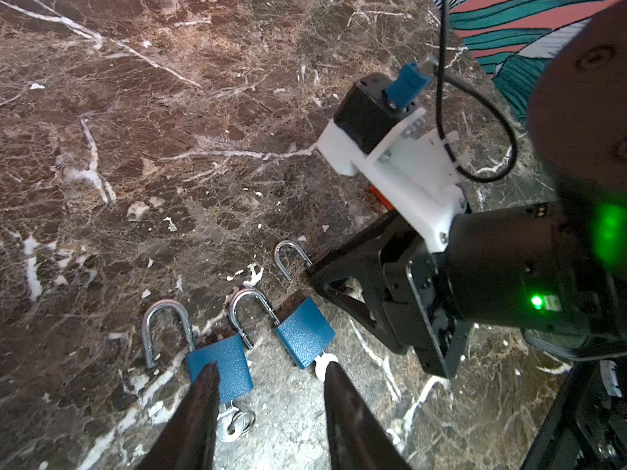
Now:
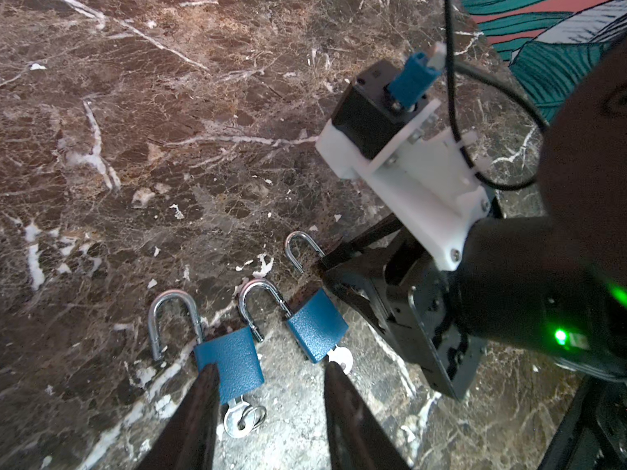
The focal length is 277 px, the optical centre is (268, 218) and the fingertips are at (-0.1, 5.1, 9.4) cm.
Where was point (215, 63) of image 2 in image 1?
[208, 80]
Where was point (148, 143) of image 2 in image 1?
[143, 158]
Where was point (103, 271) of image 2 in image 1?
[98, 282]
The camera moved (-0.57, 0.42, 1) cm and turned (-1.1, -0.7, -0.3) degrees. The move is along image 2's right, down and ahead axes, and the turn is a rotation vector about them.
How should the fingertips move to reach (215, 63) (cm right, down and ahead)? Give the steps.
Match in image 1: (208, 80)
Lens distortion: small
Without the rotation = (208, 80) rotated by (1.1, 0.7, 0.3) degrees = (212, 73)
Shift in y = 73 − 63 = 10 px
Pixels from centre = 73 − 218 = -145 px
Depth = (focal length × move down − pixels from centre × move ahead) ÷ shift = (277 × 0.42 − (-145) × 1) ÷ 10 = (116.34 − (-145)) ÷ 10 = 261.34 ÷ 10 = 26.1 cm
Right of the camera ≈ -5.0 cm
Down from the camera ≈ -13.7 cm
From the fingertips = (right, down, depth) − fingertips = (-5.0, -13.7, 26.1) − (-0.1, 5.1, 9.4) = (-4.9, -18.8, 16.7) cm
Between the fingers? no
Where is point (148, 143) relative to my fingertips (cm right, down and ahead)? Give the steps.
Match in image 1: (143, 158)
Lens distortion: small
Without the rotation = (143, 158) rotated by (1.1, 0.7, 0.3) degrees = (147, 152)
Shift in y = 152 − 143 = 9 px, too small to triangulate
Depth by eye ≈ 21.5 cm
Right of the camera ≈ -9.3 cm
Down from the camera ≈ -5.5 cm
From the fingertips = (right, down, depth) − fingertips = (-9.3, -5.5, 21.5) − (-0.1, 5.1, 9.4) = (-9.2, -10.6, 12.1) cm
Between the fingers? no
